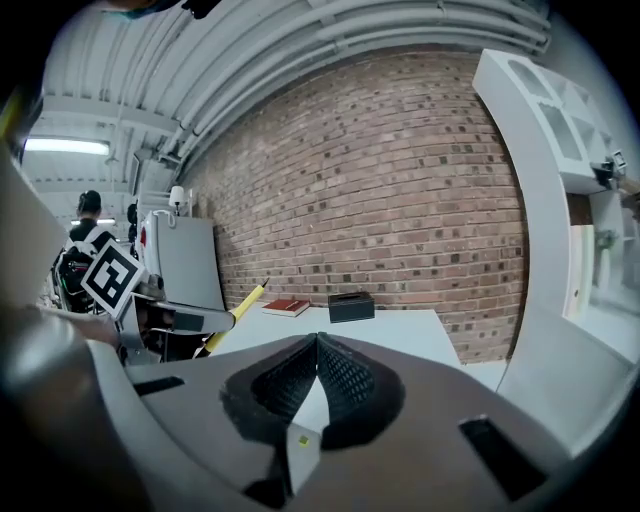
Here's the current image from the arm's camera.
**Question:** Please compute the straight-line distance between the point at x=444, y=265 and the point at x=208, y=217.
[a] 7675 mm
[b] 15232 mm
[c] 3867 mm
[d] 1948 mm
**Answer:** d

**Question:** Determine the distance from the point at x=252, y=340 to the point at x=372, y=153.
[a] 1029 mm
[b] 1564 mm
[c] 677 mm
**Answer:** a

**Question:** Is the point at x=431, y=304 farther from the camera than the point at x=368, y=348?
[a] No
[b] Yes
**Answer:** b

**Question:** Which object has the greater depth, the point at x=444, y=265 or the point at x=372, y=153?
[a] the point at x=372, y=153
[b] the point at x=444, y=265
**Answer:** a

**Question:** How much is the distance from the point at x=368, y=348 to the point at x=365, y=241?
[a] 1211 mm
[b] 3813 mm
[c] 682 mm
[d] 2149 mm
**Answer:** c

